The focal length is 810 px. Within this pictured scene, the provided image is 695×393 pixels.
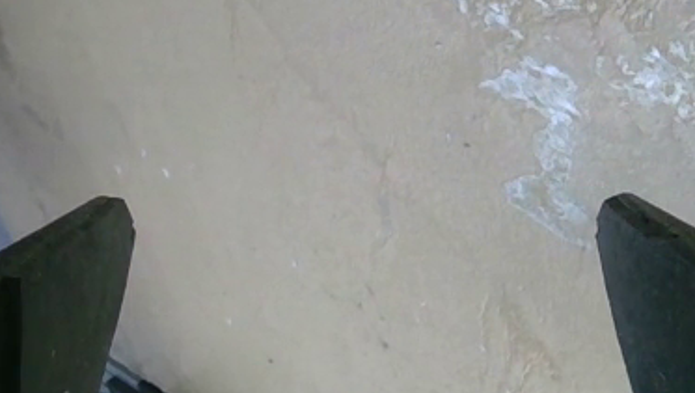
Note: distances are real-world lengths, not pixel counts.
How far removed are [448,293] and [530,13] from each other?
128mm

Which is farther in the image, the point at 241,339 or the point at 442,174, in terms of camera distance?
the point at 241,339

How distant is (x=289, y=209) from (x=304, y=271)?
0.117ft

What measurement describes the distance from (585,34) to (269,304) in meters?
0.277

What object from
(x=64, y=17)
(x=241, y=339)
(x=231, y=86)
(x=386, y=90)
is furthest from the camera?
(x=241, y=339)

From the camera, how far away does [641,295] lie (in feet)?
0.416

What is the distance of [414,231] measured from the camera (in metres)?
0.300

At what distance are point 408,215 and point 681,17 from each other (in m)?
0.139

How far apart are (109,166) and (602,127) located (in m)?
0.383

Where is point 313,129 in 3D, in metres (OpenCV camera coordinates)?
(-0.013, -0.027, 0.317)

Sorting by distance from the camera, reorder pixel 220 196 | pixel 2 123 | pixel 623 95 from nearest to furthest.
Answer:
1. pixel 623 95
2. pixel 220 196
3. pixel 2 123

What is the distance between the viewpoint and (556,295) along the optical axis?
259 millimetres

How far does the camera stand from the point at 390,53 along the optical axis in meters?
0.259

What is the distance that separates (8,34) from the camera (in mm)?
545

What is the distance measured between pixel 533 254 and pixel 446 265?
4.6 centimetres

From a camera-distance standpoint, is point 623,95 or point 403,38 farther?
point 403,38

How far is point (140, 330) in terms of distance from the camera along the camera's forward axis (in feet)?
2.182

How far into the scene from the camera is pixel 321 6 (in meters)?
0.273

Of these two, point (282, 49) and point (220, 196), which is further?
point (220, 196)

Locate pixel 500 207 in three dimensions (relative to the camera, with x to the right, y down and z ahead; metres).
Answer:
(0.049, 0.003, 0.257)

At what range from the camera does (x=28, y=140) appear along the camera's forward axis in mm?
638

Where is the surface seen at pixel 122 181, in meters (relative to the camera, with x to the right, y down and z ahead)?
(-0.144, -0.010, 0.520)

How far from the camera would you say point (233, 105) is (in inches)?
13.96
